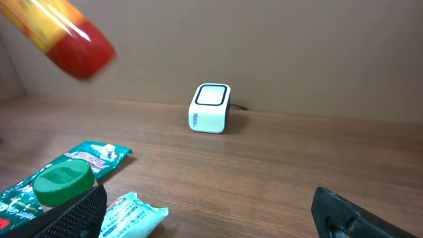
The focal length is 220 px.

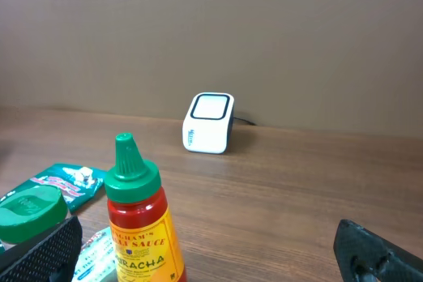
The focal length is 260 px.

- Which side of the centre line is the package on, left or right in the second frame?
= left
